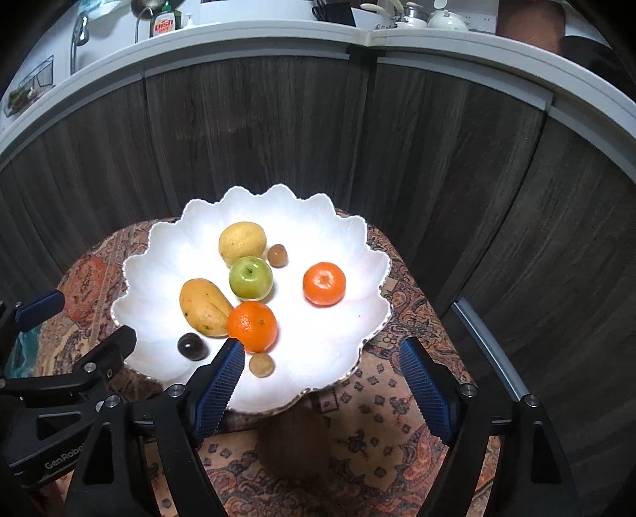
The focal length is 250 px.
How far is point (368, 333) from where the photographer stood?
19.4cm

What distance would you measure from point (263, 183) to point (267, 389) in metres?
0.45

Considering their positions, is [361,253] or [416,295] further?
[416,295]

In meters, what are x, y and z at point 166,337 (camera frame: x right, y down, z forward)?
(-0.161, 0.066, 0.211)

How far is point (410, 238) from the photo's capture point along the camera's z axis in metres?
0.44

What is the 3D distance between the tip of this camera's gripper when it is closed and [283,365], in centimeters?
10.8

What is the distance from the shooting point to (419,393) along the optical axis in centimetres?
8.7

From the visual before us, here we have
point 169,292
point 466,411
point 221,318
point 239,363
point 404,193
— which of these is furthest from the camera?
point 404,193

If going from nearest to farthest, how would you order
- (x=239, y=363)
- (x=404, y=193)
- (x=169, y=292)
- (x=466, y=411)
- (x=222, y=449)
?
(x=466, y=411), (x=239, y=363), (x=222, y=449), (x=169, y=292), (x=404, y=193)

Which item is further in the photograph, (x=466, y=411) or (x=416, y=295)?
(x=416, y=295)

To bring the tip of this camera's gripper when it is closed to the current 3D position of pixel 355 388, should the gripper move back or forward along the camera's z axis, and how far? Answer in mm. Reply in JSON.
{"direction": "forward", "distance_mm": 83}

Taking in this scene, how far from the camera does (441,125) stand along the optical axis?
0.936 ft

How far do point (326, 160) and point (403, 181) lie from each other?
7.92 inches

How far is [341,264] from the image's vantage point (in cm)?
28.2

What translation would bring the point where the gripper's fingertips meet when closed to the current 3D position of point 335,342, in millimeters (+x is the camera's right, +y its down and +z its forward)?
(11, 29, 98)

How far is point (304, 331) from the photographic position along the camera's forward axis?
0.24 m

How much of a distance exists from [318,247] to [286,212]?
0.217 feet

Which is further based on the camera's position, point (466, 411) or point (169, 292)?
point (169, 292)

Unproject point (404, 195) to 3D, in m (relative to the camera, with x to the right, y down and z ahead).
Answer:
(0.154, -0.145, 0.422)

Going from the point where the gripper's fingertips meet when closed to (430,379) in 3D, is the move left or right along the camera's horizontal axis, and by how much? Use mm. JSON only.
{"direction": "right", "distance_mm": 39}

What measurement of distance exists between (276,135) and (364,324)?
0.42 metres

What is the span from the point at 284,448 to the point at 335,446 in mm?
58

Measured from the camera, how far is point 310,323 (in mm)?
252

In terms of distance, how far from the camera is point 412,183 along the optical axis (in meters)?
0.39

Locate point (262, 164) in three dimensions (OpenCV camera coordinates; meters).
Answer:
(-0.127, -0.233, 0.474)

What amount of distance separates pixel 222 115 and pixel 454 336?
1.947 ft

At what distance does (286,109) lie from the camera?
403 millimetres
